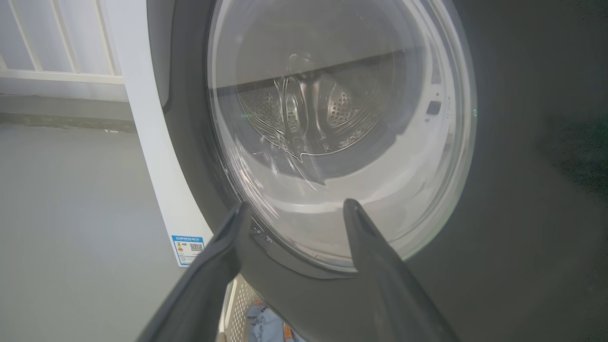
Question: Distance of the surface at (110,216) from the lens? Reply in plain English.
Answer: Along the camera's viewing axis, the surface at (110,216) is 69 cm out.

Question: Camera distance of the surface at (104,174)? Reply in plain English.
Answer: The distance from the camera to the surface at (104,174) is 87 cm.

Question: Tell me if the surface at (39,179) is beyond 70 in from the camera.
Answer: Nope.

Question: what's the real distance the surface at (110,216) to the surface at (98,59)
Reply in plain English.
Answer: A string stretched from the surface at (110,216) to the surface at (98,59) would measure 86 cm.

